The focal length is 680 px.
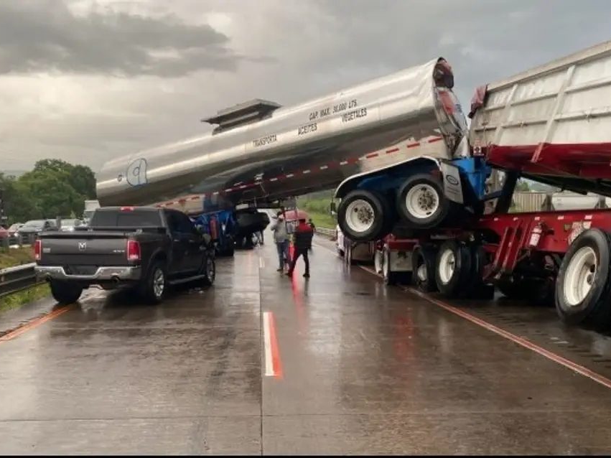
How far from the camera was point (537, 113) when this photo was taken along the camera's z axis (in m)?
10.3

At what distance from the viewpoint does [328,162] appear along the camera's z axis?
1514cm

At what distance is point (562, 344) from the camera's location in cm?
852

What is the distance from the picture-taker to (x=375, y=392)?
245 inches

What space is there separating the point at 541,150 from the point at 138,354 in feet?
21.1

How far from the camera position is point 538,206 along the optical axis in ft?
38.3

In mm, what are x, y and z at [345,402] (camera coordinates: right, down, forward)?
(345, 1490, 5882)

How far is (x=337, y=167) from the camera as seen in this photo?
15046 mm

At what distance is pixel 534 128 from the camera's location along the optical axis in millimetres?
10375

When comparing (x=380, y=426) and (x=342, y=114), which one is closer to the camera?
(x=380, y=426)

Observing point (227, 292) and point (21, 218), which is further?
point (21, 218)

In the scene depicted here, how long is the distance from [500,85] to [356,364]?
6.34m

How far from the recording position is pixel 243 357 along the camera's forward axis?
7.75m

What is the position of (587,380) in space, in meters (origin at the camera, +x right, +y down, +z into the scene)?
(2.72, 1.46, 6.61)

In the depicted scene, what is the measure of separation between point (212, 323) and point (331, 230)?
38778 millimetres

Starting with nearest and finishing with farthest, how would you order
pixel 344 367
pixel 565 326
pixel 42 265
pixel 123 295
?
pixel 344 367 < pixel 565 326 < pixel 42 265 < pixel 123 295

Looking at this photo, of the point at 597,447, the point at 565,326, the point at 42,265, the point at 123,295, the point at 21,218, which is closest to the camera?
the point at 597,447

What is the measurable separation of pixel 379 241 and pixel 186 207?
20.3 ft

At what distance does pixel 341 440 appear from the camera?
4.91 m

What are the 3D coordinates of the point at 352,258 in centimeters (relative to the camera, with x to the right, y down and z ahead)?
(147, 94, 2155)

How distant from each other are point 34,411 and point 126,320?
15.9 ft

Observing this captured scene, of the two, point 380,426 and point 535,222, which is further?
point 535,222

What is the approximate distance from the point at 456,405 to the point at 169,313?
643cm
